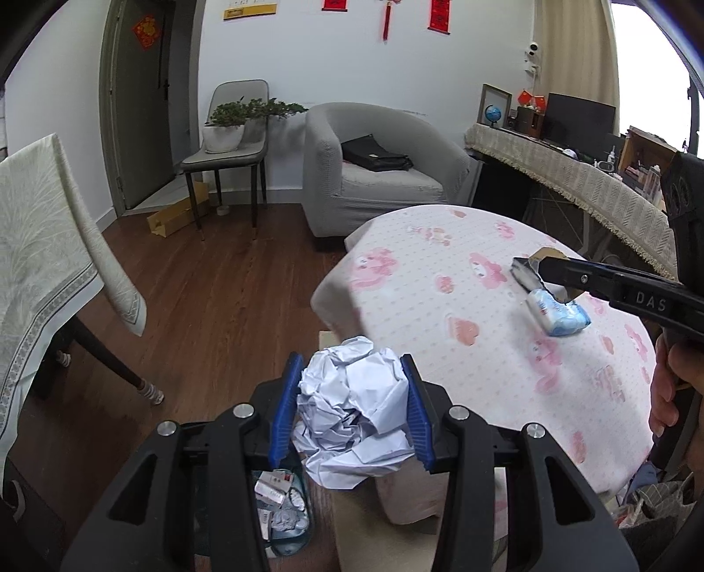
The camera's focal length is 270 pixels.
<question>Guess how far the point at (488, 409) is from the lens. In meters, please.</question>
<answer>0.157 m.</answer>
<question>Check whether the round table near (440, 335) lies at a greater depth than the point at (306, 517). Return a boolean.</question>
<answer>False</answer>
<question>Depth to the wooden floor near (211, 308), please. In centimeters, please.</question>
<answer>90.8 cm.</answer>
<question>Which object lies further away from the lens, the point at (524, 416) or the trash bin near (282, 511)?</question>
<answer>The trash bin near (282, 511).</answer>
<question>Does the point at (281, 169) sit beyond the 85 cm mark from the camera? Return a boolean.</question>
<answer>True</answer>
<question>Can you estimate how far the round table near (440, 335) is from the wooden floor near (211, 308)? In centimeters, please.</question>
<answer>91.0 cm.</answer>
